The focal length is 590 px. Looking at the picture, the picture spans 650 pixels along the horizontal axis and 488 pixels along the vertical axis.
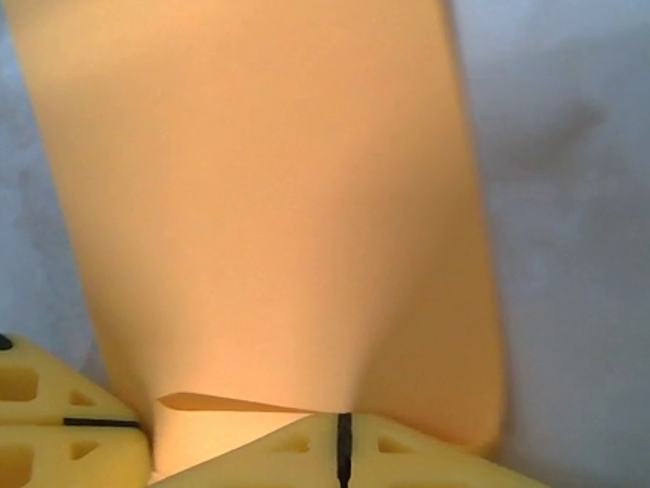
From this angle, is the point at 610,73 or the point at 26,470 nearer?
the point at 610,73

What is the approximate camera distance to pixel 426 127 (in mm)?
80

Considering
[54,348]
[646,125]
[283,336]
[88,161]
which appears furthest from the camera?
[54,348]

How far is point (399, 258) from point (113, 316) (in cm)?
8.0

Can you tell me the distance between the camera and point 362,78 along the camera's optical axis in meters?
0.085

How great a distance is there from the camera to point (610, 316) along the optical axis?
69mm

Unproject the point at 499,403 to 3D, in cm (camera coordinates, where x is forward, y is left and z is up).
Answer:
(8.0, -2.4, -2.2)

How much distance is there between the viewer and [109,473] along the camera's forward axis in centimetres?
12.3

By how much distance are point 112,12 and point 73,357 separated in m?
0.087

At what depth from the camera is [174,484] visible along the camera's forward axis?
71mm

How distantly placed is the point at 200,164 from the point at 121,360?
0.186ft

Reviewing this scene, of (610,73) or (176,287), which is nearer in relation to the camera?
(610,73)

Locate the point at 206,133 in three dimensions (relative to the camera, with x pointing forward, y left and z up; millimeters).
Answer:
(108, 22, 20)

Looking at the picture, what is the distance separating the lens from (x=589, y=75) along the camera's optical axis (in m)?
0.066

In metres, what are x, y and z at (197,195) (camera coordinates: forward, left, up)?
(0.112, 0.024, 0.009)

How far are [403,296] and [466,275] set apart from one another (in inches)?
0.43

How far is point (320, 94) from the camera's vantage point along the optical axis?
0.090 metres

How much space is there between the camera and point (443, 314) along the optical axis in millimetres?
83

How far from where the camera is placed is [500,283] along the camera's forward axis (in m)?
0.077

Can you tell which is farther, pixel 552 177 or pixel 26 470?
pixel 26 470

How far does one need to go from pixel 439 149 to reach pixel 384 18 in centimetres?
2.0

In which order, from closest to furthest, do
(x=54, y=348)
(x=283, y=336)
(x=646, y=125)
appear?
(x=646, y=125) < (x=283, y=336) < (x=54, y=348)

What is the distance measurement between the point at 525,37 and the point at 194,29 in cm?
6.1
